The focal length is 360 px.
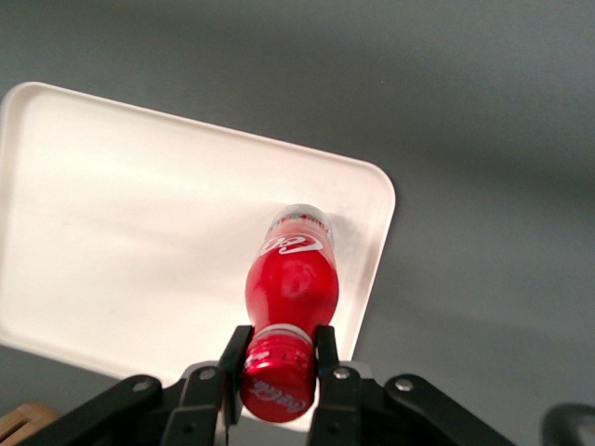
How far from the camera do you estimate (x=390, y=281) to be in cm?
33.6

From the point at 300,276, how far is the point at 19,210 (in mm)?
340

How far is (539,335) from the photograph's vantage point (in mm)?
332

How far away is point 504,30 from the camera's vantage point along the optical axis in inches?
12.06

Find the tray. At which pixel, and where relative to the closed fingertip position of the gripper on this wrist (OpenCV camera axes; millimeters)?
(139, 233), offset (-147, -43, 192)

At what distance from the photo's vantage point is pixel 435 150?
12.61 inches

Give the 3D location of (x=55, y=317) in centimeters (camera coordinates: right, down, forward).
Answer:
(-25.2, 9.6, 36.3)

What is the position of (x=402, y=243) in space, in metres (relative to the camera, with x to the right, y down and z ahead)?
(0.093, 0.019, 0.331)

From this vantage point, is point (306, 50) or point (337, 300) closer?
point (337, 300)

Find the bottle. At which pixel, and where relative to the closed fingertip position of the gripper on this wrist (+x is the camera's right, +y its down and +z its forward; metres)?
(290, 279), offset (0.005, -0.028, 0.006)

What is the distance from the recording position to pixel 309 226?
22.0 cm

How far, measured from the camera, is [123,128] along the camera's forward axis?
0.337 metres

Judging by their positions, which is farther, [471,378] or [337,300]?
[471,378]

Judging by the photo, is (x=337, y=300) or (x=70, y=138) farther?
(x=70, y=138)

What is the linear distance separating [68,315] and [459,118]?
1.391 ft

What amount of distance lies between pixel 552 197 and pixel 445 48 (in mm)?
163

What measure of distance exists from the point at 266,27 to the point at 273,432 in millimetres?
389

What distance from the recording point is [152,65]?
0.329 meters

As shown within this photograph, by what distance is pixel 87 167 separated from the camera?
0.343 metres
